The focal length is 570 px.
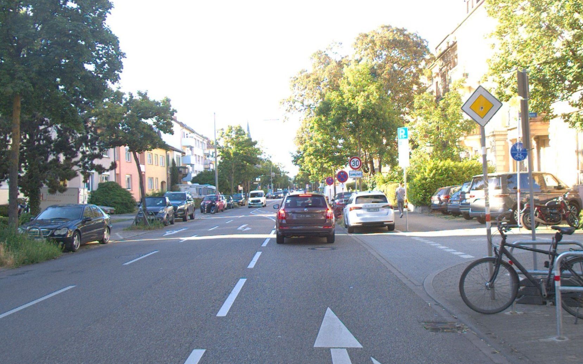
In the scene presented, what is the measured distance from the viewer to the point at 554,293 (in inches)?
239

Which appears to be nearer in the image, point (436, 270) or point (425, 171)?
point (436, 270)

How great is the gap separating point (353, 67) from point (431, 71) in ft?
114

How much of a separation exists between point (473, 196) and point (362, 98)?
627cm

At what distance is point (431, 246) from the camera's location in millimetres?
14775

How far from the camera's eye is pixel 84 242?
1855 cm

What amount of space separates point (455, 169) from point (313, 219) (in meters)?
18.5

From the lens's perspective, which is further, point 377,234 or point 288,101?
point 288,101

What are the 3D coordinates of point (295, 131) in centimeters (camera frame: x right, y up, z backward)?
(40, 418, -4970)

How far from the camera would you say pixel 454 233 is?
18.4 meters

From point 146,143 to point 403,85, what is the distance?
1288 inches

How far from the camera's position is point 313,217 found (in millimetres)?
15649

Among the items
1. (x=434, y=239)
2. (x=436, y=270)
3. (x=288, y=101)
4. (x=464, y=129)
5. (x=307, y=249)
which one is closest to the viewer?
(x=436, y=270)

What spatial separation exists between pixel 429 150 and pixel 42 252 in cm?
2274

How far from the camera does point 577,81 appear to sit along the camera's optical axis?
18157mm

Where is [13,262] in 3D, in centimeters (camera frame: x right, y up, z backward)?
(-684, -188, -1430)

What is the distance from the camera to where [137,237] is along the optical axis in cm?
2376

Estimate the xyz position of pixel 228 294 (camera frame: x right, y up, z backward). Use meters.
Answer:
(-0.94, -1.62, -8.63)

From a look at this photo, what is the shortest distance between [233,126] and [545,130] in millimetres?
41070

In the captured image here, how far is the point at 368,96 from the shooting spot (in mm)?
25968

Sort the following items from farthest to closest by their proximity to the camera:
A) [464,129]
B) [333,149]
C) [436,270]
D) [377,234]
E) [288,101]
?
[288,101] → [333,149] → [464,129] → [377,234] → [436,270]

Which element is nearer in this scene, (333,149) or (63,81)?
(63,81)

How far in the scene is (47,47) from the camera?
15.7 meters
